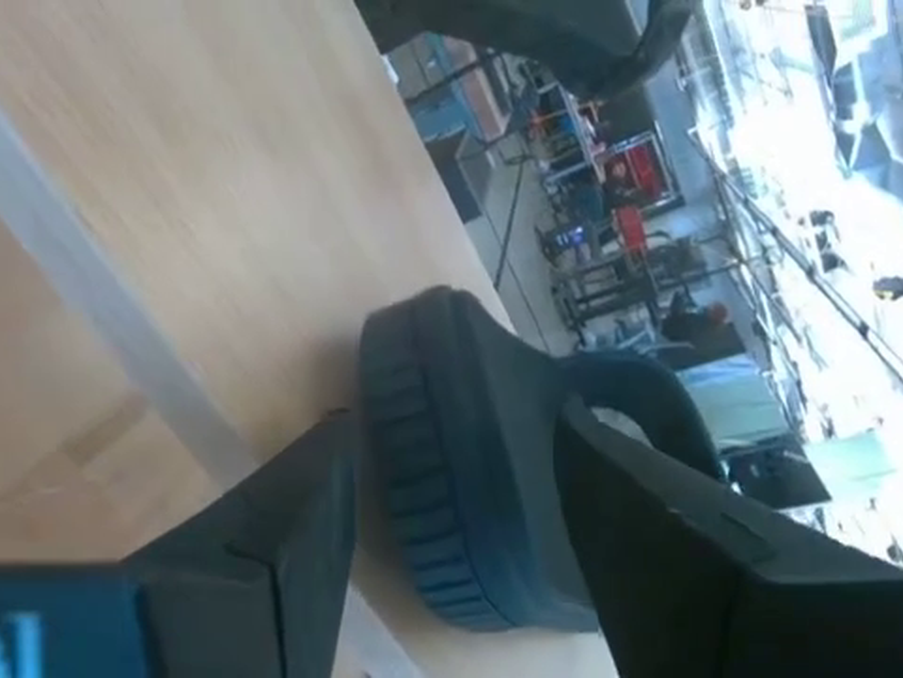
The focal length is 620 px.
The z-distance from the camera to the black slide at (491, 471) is 12.2 cm.
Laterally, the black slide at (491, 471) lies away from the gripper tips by 1.1 cm to the right.
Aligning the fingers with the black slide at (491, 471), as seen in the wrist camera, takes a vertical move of 1.3 cm down.
